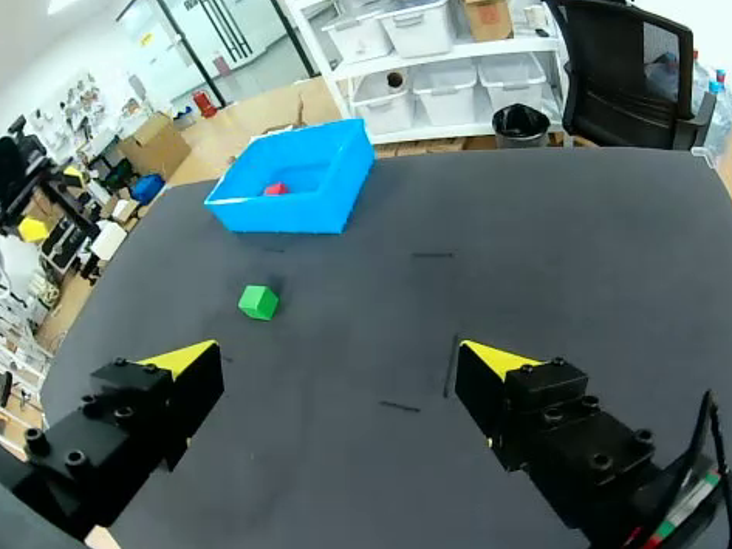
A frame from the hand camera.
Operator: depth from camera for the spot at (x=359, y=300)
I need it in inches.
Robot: about 13.5 in
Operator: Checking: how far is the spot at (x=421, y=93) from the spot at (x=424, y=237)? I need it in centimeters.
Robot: about 123.8 cm
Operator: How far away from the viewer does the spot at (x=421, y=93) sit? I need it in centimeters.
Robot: about 130.8 cm
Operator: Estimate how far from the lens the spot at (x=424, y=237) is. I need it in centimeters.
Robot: about 36.0 cm
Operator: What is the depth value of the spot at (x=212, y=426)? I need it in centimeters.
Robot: about 30.6 cm
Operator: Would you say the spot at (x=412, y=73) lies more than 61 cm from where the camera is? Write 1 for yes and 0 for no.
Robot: 1
